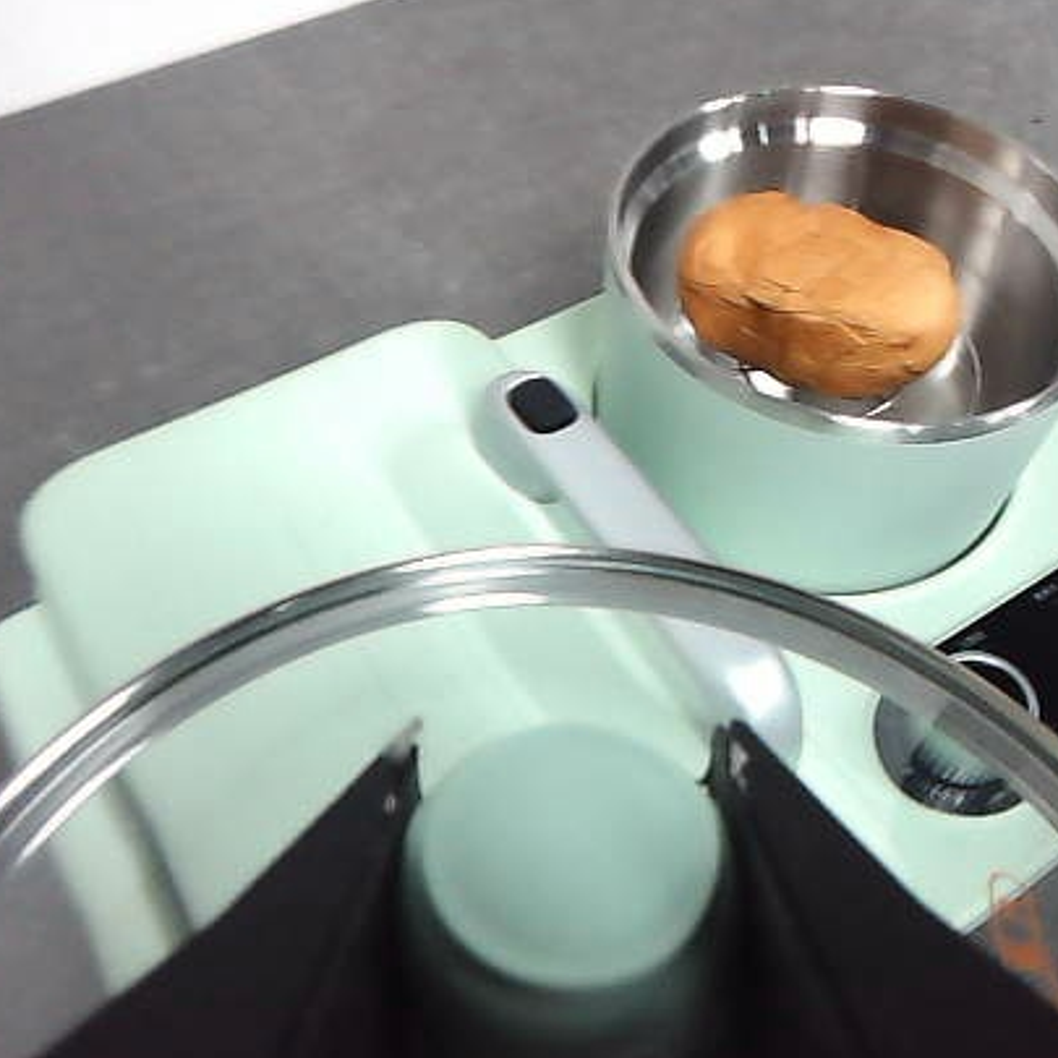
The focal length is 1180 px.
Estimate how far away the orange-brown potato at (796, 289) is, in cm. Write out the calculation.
Actual size ≈ 9.3 cm
Edges: (679, 251), (957, 343)
Size in the image = √((957 - 679)² + (343 - 251)²) = 293 px
Distance = focal length · actual size / size in the image = 1180 · 9.3 / 293 = 37.5 cm
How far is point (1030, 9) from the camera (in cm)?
71.2
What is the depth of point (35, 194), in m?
0.579
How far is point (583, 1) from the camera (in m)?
0.701
